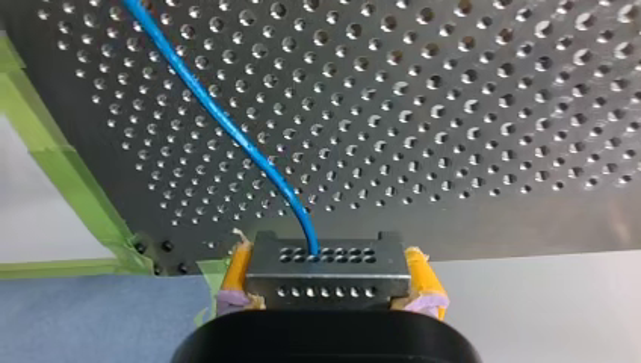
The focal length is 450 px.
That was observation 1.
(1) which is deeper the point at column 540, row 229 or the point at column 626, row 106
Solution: The point at column 540, row 229.
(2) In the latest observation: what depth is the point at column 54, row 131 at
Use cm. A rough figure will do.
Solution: 35 cm.
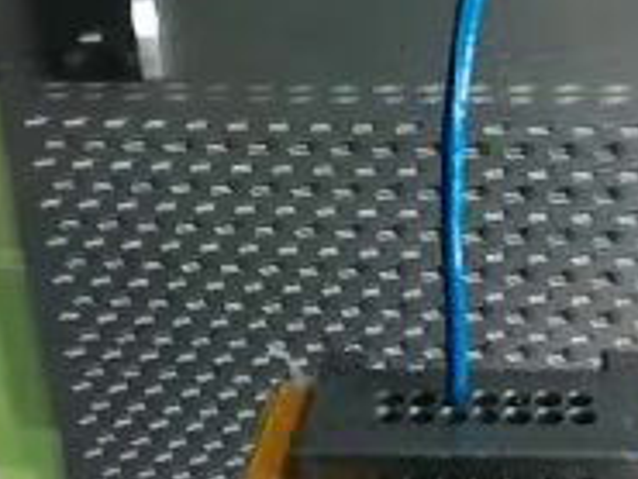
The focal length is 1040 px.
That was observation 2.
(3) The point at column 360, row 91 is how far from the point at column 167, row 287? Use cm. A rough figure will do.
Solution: 14 cm.
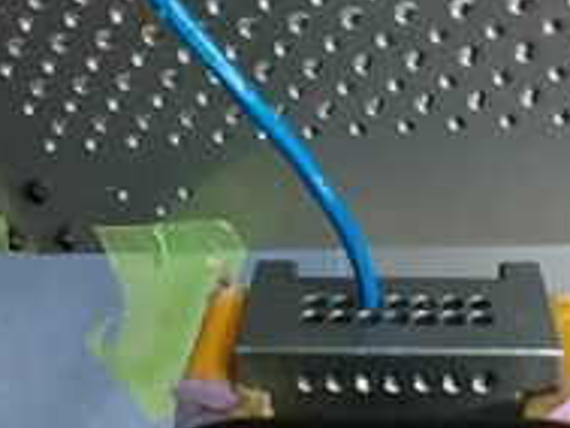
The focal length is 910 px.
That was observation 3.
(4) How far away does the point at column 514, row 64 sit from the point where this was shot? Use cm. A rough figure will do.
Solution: 32 cm.
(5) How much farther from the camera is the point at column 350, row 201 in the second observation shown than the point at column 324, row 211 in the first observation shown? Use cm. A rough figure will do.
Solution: 13 cm.
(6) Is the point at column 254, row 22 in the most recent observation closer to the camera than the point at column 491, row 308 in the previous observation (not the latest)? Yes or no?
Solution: Yes.
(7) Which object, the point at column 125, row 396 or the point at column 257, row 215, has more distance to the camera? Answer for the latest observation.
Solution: The point at column 125, row 396.
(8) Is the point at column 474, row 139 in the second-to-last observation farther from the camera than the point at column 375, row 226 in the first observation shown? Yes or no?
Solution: Yes.
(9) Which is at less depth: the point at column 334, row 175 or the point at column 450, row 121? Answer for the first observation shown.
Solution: The point at column 450, row 121.
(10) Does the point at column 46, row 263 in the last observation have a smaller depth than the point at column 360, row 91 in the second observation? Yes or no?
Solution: No.
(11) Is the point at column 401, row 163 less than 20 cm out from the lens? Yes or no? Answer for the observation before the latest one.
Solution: No.
